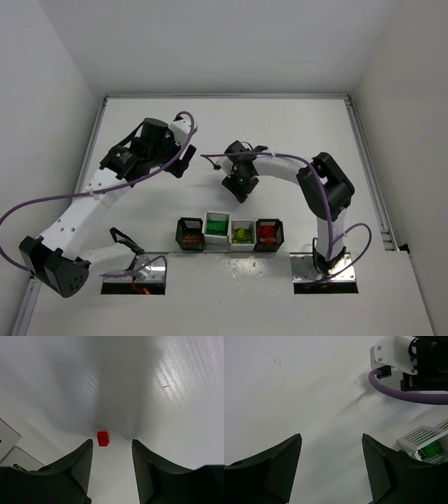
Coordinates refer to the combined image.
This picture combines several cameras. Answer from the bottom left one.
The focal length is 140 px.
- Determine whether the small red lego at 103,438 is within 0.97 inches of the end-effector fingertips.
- yes
